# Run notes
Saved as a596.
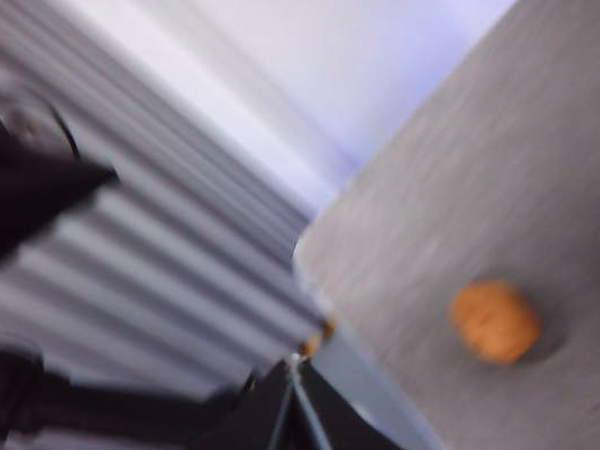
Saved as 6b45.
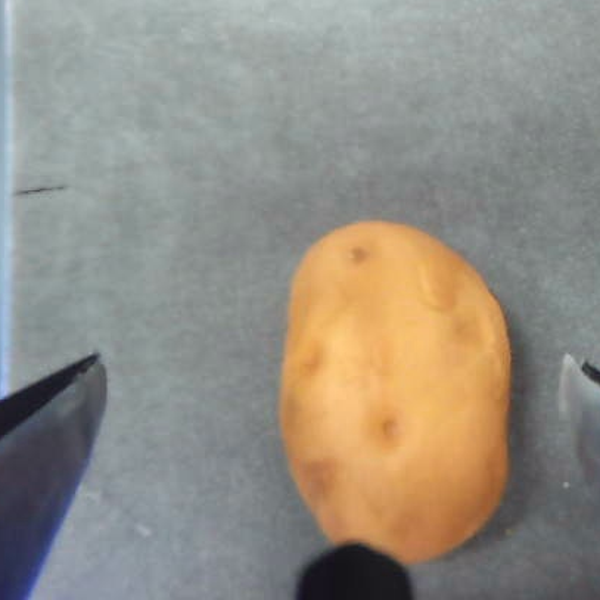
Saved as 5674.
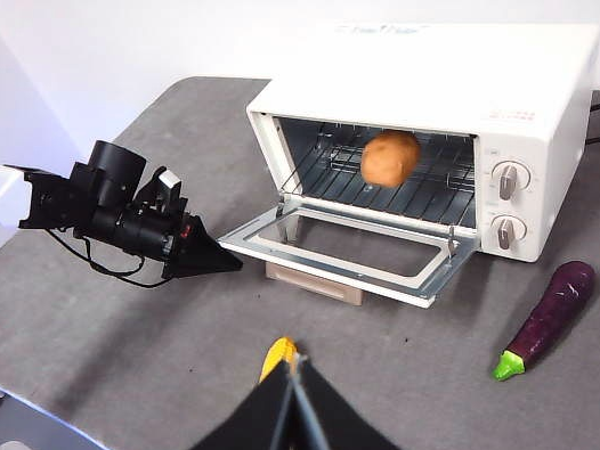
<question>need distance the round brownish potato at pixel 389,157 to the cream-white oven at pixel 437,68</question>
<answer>11.2 cm</answer>
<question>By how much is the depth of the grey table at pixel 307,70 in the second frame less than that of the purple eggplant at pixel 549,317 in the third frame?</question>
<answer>28.8 cm</answer>
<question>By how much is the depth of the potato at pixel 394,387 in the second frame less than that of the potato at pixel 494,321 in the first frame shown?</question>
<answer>30.1 cm</answer>
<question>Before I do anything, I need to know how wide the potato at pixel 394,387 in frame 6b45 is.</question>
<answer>5.7 cm</answer>
